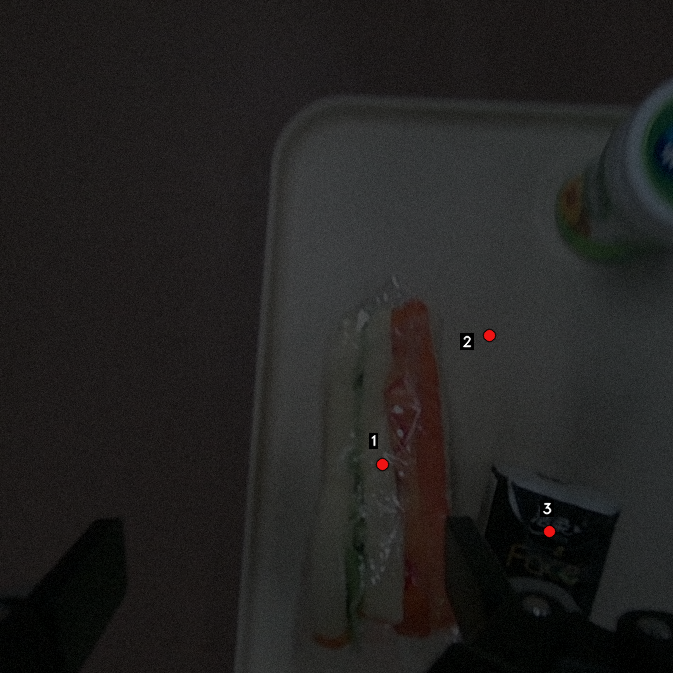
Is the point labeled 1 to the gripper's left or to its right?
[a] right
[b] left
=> a
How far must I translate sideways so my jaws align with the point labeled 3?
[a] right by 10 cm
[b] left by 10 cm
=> a
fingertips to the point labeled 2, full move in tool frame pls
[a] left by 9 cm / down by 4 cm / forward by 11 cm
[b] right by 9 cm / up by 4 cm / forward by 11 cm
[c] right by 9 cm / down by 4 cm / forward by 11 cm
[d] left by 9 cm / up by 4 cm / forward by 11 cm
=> b
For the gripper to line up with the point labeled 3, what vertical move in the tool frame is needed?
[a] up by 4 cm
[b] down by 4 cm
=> b
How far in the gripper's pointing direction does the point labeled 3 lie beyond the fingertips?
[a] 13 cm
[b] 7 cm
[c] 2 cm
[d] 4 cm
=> b
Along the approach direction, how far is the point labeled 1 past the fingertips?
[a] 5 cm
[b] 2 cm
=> a
